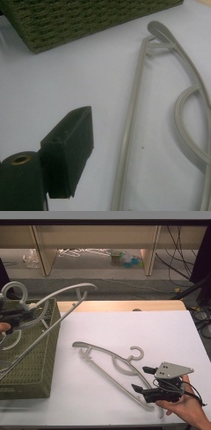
- Work out which of the spot at x=66, y=65 and the spot at x=120, y=163 is closer to the camera.
- The spot at x=120, y=163
- Let me know the depth of the spot at x=157, y=150. I need it in cm.
- Approx. 20.5 centimeters
- Quick one: depth of the spot at x=136, y=83 in cm?
- Approx. 26.8 centimeters
- Which is further into the scene, the spot at x=64, y=128 or the spot at x=179, y=140?
- The spot at x=179, y=140
- What distance is the spot at x=51, y=18 from the camera at in cm?
- Approx. 33.0 centimeters
- Can you measure the spot at x=64, y=128 to the spot at x=120, y=163 in cm?
- Approx. 13.3 centimeters
